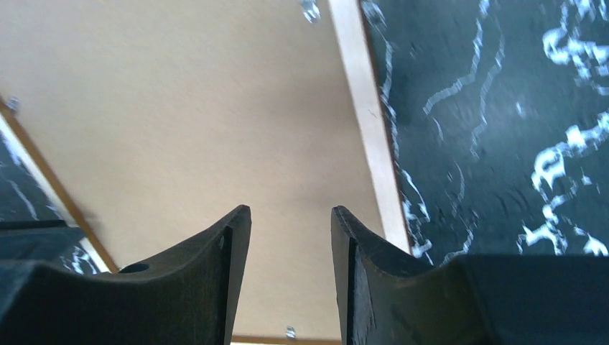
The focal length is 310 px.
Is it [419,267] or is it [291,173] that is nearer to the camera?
[419,267]

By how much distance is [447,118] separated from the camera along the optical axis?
19.5cm

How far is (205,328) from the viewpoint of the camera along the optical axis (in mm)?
81

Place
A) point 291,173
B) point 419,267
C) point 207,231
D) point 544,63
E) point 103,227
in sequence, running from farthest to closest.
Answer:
point 103,227 > point 291,173 > point 544,63 > point 207,231 > point 419,267

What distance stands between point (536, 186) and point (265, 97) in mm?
187

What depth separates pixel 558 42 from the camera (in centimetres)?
16.3

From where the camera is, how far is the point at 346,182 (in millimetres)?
224

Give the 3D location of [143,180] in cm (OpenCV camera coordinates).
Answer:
(-14.5, 0.4, 27.7)

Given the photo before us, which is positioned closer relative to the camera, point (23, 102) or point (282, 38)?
point (282, 38)

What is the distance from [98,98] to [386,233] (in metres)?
0.249

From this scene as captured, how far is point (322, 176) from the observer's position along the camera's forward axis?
0.744 feet

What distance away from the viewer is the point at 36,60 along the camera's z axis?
0.807ft

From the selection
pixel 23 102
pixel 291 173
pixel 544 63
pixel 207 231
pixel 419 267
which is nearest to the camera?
pixel 419 267

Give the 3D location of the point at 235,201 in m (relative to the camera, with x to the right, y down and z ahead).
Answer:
(-0.058, 0.022, 0.260)

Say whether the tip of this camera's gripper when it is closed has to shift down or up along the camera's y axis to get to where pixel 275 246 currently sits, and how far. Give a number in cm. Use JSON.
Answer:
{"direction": "down", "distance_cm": 4.4}

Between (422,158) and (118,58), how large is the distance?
0.229 m

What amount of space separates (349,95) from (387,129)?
1.40 inches

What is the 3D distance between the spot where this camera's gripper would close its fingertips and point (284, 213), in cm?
10.4

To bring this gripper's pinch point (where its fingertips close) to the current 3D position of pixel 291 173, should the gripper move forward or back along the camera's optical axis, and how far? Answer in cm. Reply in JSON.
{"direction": "forward", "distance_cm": 8.3}

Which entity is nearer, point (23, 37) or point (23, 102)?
point (23, 37)

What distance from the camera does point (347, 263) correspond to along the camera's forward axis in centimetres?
9.7

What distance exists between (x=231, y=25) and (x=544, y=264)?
20.4 cm

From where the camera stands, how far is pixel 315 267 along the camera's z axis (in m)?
0.271

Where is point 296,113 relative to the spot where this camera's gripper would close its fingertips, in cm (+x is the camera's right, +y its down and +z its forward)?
(0.2, -5.9, 6.0)

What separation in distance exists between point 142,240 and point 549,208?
1.149 feet

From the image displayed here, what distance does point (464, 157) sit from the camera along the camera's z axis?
0.203 metres

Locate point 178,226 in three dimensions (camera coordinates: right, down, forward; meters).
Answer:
(-0.119, 0.047, 0.292)
